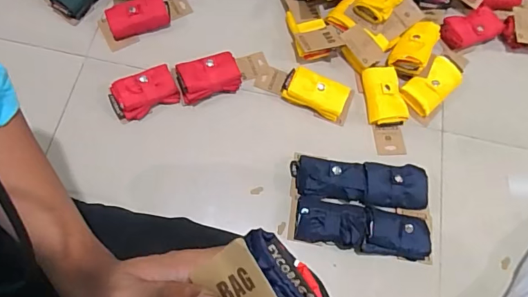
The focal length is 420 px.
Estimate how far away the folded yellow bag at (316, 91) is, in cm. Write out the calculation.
Endpoints: (285, 79), (347, 106)
Real size ~ 11.0 cm
Apparent size = sqrt((347 - 285)**2 + (106 - 79)**2) = 68 px
Depth = focal length * real size / apparent size = 420 * 11.0 / 68 = 67.9 cm
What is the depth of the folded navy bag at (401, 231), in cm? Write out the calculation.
Endpoints: (366, 231), (431, 242)
Real size ~ 9.3 cm
Apparent size = sqrt((431 - 366)**2 + (242 - 231)**2) = 66 px
Depth = focal length * real size / apparent size = 420 * 9.3 / 66 = 59.2 cm
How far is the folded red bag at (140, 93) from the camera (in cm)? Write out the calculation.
Endpoints: (112, 106), (174, 79)
Real size ~ 10.8 cm
Apparent size = sqrt((174 - 112)**2 + (106 - 79)**2) = 68 px
Depth = focal length * real size / apparent size = 420 * 10.8 / 68 = 66.7 cm
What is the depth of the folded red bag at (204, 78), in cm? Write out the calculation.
Endpoints: (178, 86), (238, 68)
Real size ~ 10.2 cm
Apparent size = sqrt((238 - 178)**2 + (86 - 68)**2) = 63 px
Depth = focal length * real size / apparent size = 420 * 10.2 / 63 = 68.0 cm
